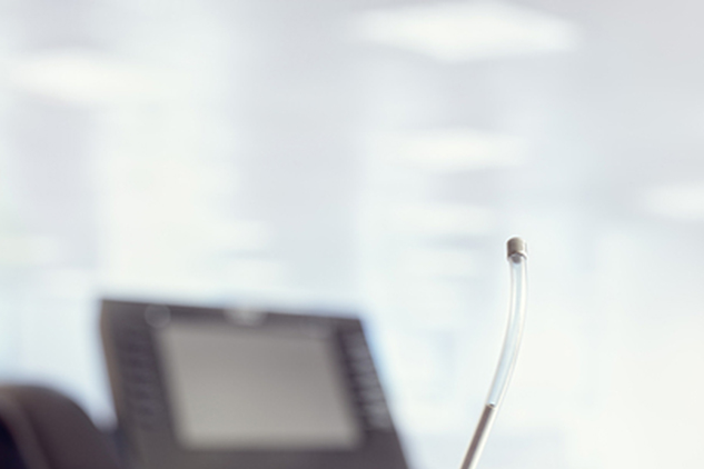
please estimate depth for the phone display screen Approx. 73.8cm.
What's the distance from my viewpoint to the point at 206,180? Approx. 101.7cm.
What distance is there between the phone display screen seen at 256,389 and the point at 446,420? Approx. 32.0cm.
What's the z-distance of the point at 574,38 from the camera? Approx. 97.5cm.
how far the point at 167,37 from the point at 206,180 Approx. 10.4cm.
